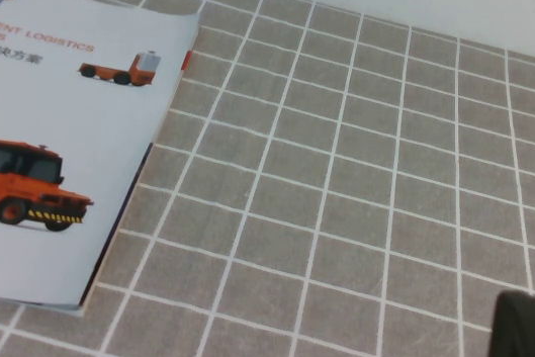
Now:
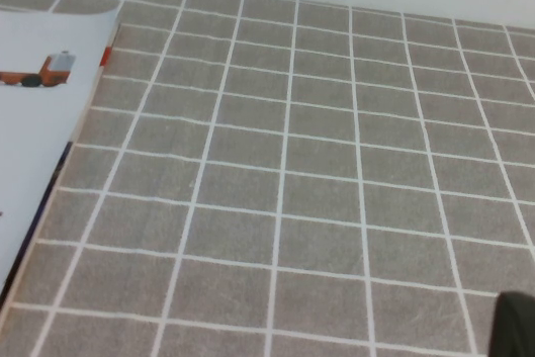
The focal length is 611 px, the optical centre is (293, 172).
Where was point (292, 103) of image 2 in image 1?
[342, 124]
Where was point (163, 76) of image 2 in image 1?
[232, 84]
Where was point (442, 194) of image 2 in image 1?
[461, 230]
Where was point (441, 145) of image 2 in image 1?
[470, 181]
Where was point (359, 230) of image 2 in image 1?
[383, 254]
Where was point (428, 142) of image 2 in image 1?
[458, 177]
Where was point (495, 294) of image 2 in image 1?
[489, 330]
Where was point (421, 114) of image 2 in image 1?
[457, 148]
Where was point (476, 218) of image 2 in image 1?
[488, 257]
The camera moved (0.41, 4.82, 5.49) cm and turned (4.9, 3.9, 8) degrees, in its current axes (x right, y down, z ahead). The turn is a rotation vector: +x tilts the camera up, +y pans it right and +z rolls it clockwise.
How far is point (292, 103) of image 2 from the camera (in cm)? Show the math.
In image 1: (342, 124)
Lens distortion: small
Corrected for the turn = (342, 124) rotated by (-4.9, -3.9, -8) degrees = (297, 173)
Shift in y = 173 - 103 = 70 px
Pixels from centre = 173 - 172 = 1 px
Depth = (focal length * move down - pixels from centre * move ahead) / shift = (611 * 4.82 - 1 * 5.49) / 70 = (2945.02 - 5.49) / 70 = 2939.53 / 70 = 42.0 cm
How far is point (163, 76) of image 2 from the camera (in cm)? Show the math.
In image 1: (232, 84)
Lens distortion: small
Corrected for the turn = (232, 84) rotated by (-4.9, -3.9, -8) degrees = (182, 148)
Shift in y = 148 - 76 = 72 px
Pixels from centre = 148 - 172 = -24 px
Depth = (focal length * move down - pixels from centre * move ahead) / shift = (611 * 4.82 - (-24) * 5.49) / 72 = (2945.02 - (-131.76)) / 72 = 3076.78 / 72 = 42.7 cm
